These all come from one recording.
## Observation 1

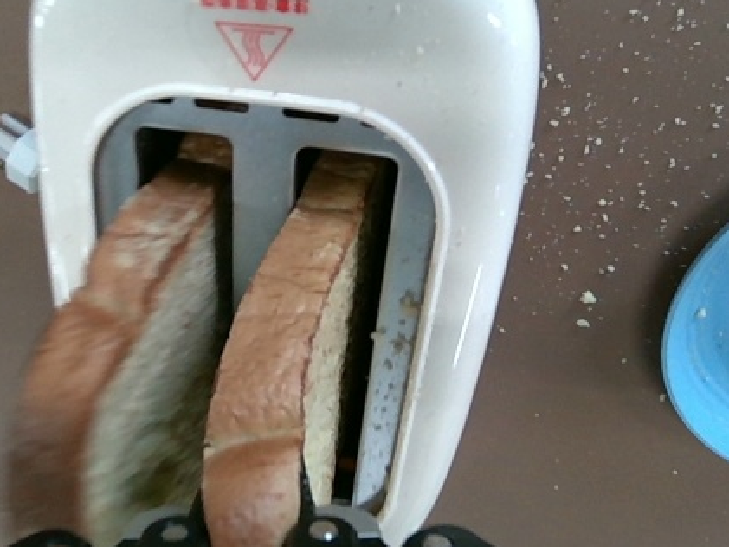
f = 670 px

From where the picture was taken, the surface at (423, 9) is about 5.5 inches away.
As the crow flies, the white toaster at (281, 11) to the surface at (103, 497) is 4.4 inches.
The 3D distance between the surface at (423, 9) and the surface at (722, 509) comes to 16.2 inches.
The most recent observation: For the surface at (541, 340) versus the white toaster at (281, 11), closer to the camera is the white toaster at (281, 11).
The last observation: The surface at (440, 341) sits 7.3 inches from the camera.
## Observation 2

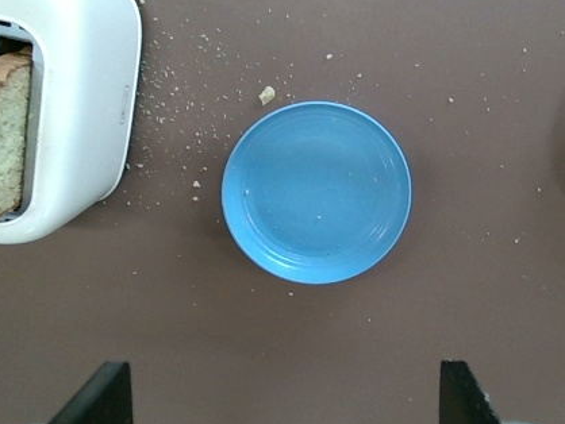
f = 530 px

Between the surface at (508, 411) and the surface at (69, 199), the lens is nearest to the surface at (69, 199).
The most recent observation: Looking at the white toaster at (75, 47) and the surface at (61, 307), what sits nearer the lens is the white toaster at (75, 47).
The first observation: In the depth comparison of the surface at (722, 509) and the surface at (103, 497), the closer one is the surface at (103, 497).
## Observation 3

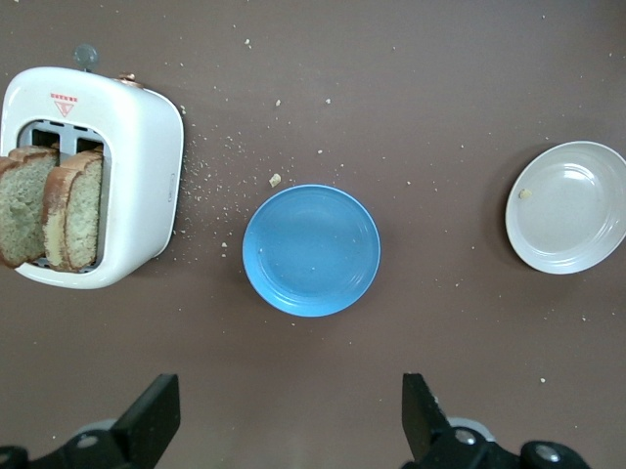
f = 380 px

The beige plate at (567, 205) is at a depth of 22.4 inches.
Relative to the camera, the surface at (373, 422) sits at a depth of 25.7 inches.
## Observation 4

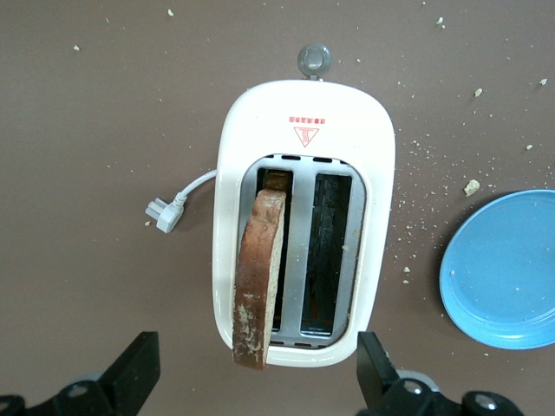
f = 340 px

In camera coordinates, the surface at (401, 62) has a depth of 14.4 inches.
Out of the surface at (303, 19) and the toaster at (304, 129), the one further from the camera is the surface at (303, 19).
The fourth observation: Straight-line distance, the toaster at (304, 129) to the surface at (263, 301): 4.5 inches.
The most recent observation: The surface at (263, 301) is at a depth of 7.2 inches.
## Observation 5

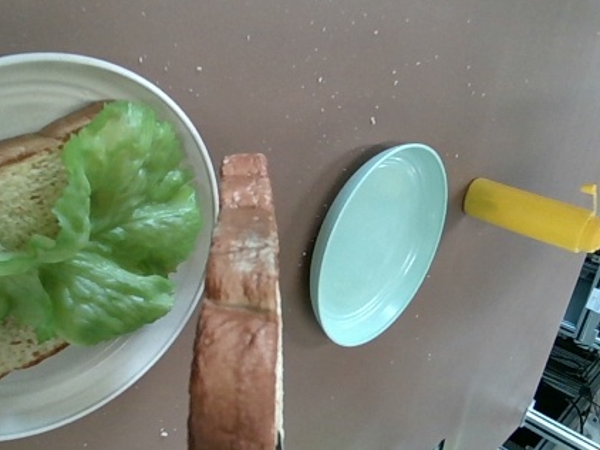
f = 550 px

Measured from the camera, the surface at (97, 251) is 11.5 inches away.
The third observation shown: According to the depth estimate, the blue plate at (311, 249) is 22.4 inches from the camera.
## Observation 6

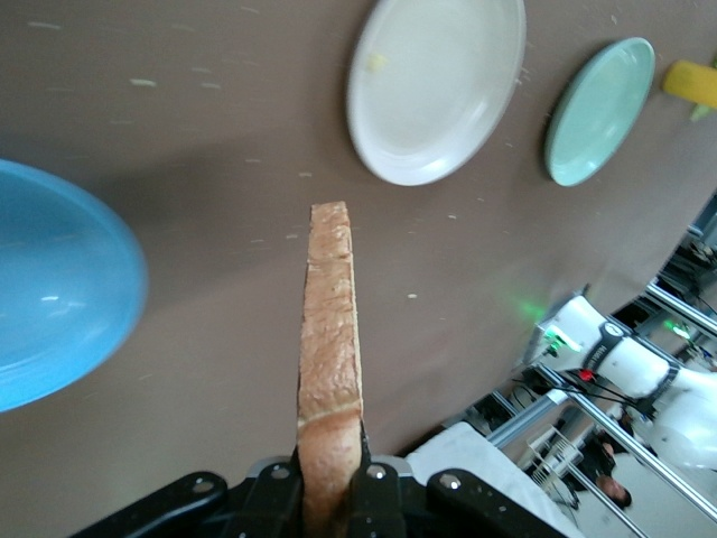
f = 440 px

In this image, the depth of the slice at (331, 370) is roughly 5.2 inches.
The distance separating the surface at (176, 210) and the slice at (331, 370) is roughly 10.2 inches.
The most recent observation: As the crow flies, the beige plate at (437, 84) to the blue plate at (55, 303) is 14.7 inches.
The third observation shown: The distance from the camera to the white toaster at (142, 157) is 15.4 inches.
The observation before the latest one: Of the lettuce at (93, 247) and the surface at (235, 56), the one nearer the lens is the lettuce at (93, 247).
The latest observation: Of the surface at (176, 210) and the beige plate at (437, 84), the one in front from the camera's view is the surface at (176, 210).
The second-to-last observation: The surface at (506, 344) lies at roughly 42.9 inches from the camera.
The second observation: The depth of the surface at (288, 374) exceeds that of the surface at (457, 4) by 5.2 inches.
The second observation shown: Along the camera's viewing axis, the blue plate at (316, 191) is 22.4 inches out.
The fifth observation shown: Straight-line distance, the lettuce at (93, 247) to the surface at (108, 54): 4.0 inches.
